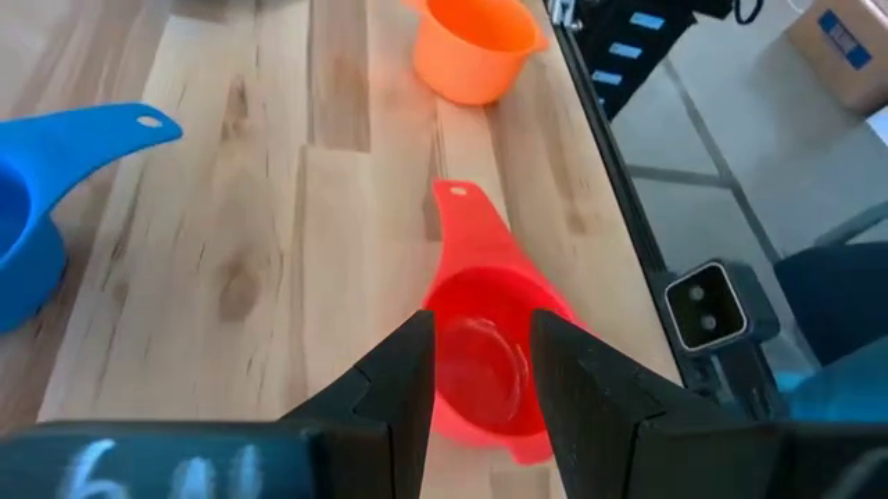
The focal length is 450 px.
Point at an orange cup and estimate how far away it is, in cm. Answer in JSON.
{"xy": [473, 49], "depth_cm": 29.1}
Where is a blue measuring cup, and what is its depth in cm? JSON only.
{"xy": [57, 146], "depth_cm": 18.1}
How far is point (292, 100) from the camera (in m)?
0.292
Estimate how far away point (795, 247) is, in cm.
183.9
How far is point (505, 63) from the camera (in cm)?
30.1
